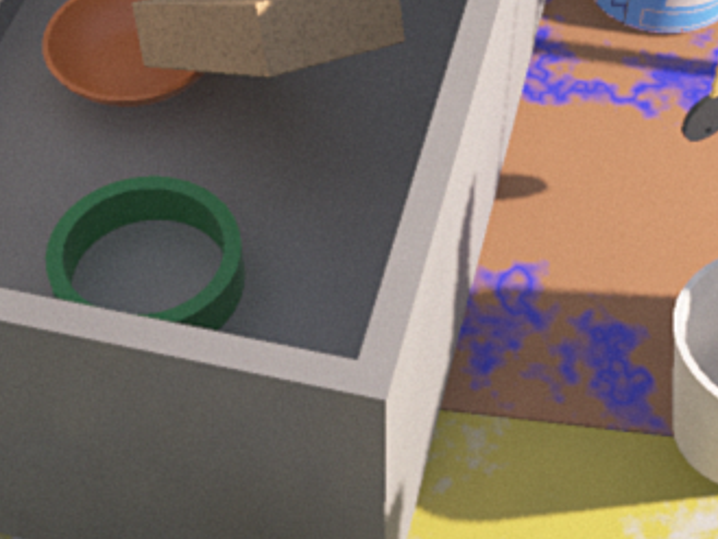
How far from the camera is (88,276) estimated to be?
0.66 m

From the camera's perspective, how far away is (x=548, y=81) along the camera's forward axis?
0.74m

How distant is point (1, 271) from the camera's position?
2.165 ft

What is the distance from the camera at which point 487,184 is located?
2.079ft

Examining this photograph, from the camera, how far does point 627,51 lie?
0.75 meters

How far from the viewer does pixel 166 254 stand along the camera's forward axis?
2.182 feet

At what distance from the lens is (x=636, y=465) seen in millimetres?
596

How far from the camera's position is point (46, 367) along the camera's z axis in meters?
0.45
